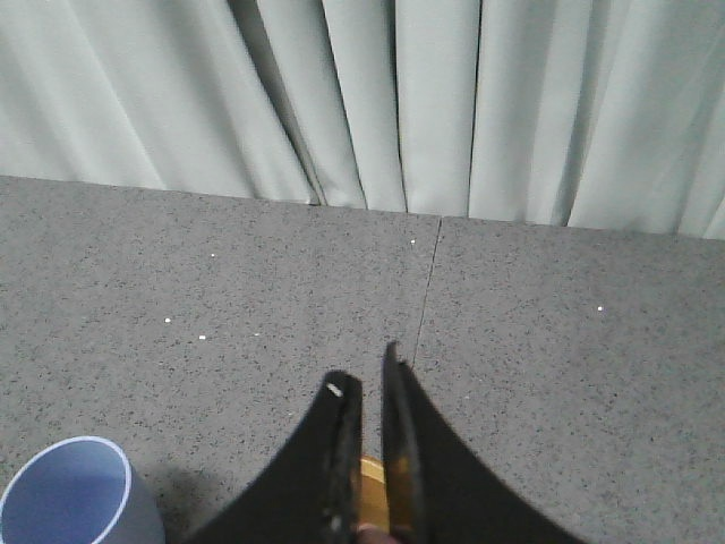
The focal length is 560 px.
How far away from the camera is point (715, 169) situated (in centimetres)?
54.3

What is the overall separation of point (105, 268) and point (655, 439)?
1.849 feet

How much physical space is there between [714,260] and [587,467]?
0.930ft

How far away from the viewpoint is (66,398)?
0.51m

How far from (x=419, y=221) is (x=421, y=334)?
0.532 feet

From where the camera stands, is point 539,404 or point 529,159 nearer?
point 539,404

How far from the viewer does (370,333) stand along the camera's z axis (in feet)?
1.76

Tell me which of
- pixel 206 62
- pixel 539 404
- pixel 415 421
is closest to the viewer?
pixel 415 421

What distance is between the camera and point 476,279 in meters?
0.58

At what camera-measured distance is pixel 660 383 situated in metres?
0.48

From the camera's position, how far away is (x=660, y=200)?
1.887 feet

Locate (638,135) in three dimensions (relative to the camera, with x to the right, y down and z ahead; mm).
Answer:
(260, -115, 523)

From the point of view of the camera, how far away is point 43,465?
0.35 m

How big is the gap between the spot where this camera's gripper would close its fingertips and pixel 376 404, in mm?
378

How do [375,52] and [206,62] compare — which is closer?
[375,52]

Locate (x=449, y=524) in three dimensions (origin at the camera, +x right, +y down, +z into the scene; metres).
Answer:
(0.010, 0.030, 0.063)

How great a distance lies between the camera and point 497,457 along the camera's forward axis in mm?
441

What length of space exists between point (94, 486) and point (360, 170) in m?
0.40

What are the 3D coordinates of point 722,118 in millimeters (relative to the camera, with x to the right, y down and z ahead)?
(327, -127, 507)

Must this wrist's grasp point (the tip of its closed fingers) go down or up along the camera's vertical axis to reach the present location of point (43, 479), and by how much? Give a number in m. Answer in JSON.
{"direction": "down", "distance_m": 0.106}

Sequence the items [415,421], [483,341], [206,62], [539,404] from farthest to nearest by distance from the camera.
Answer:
[206,62] > [483,341] > [539,404] > [415,421]

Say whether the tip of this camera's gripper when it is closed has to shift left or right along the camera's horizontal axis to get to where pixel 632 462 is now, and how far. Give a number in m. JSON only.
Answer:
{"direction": "right", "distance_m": 0.206}

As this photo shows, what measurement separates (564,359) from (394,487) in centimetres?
45.3

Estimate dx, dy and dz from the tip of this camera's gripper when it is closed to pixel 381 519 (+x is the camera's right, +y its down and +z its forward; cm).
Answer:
(0.9, 11.1, 19.2)

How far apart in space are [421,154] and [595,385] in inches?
11.05

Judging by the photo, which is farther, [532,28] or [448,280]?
[448,280]

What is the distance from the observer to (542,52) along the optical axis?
49.6cm
